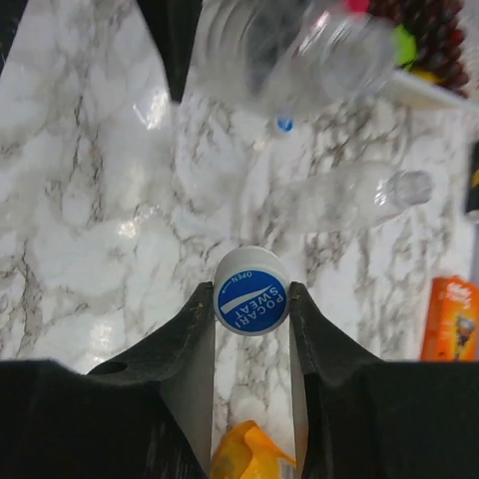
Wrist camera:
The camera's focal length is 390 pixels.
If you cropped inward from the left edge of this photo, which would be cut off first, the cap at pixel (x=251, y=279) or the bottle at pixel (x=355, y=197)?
the cap
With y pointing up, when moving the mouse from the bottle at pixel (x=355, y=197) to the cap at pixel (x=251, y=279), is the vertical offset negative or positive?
negative
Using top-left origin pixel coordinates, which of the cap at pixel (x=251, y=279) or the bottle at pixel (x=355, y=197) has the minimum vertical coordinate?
the bottle
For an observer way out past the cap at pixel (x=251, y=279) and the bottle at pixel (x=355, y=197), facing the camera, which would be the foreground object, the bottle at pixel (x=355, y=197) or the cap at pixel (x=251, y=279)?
the bottle
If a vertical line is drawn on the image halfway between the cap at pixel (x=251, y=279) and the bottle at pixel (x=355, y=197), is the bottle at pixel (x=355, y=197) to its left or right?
right
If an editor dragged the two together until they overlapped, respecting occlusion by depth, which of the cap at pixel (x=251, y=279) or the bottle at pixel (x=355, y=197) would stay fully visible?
the cap
